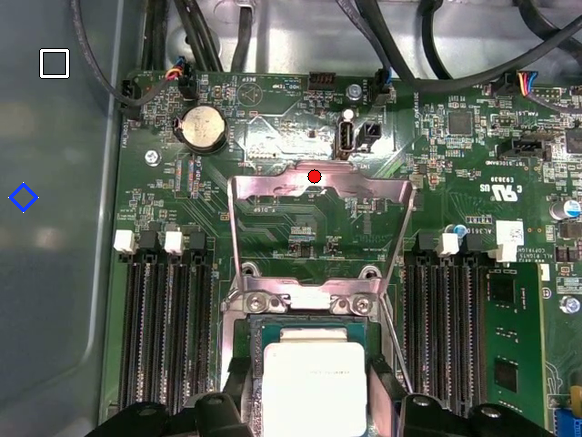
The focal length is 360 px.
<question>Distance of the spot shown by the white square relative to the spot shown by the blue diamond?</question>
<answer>0.050 metres</answer>
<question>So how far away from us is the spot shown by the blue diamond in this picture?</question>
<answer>0.111 metres</answer>
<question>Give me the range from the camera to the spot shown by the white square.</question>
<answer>0.125 metres</answer>
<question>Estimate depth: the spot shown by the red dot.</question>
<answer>0.116 metres</answer>
